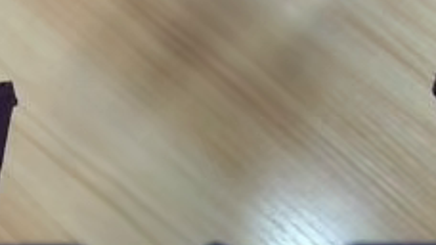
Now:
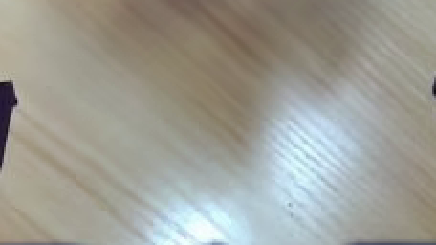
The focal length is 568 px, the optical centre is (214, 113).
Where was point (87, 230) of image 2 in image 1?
[109, 238]
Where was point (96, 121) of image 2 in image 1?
[119, 148]
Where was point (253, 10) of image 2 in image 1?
[241, 61]
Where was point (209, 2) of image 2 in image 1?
[208, 56]
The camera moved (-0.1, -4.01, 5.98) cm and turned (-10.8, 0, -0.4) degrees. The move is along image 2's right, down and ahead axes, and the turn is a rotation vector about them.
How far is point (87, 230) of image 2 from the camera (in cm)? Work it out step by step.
Match in image 1: (109, 238)
Lens distortion: small
With the camera's turn undone = (109, 238) rotated by (10.8, 0, 0.4) degrees = (111, 128)
Shift in y = 128 - 230 = -102 px
Pixels from centre = 128 - 113 = 15 px
Depth = (focal length * move down - pixels from centre * move ahead) / shift = (568 * (-4.01) - 15 * 5.98) / (-102) = (-2277.68 - 89.7) / (-102) = -2367.38 / (-102) = 23.2 cm
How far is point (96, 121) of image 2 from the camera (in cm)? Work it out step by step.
Match in image 1: (119, 148)
Lens distortion: small
With the camera's turn undone = (119, 148) rotated by (10.8, 0, 0.4) degrees = (119, 40)
Shift in y = 40 - 121 = -81 px
Pixels from centre = 40 - 113 = -73 px
Depth = (focal length * move down - pixels from centre * move ahead) / shift = (568 * (-4.01) - (-73) * 5.98) / (-81) = (-2277.68 - (-436.54)) / (-81) = -1841.14 / (-81) = 22.7 cm
